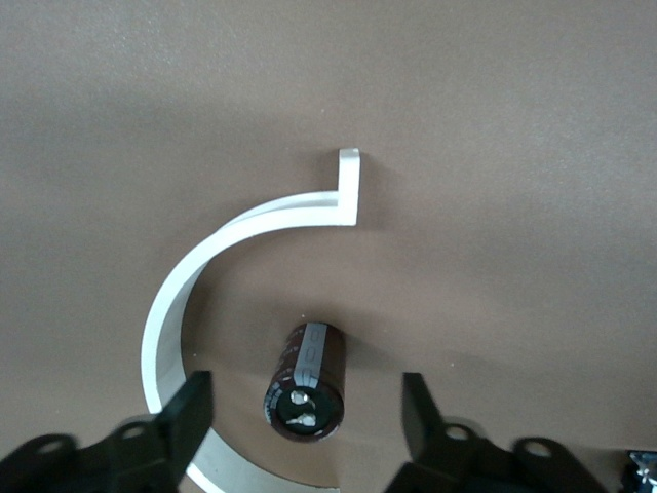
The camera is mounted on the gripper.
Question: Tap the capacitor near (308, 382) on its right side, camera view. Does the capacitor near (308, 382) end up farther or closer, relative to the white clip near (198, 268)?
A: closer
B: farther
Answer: A

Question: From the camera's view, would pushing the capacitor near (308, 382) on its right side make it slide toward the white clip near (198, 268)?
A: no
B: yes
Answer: B

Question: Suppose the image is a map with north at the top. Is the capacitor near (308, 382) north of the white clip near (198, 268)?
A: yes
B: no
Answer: B

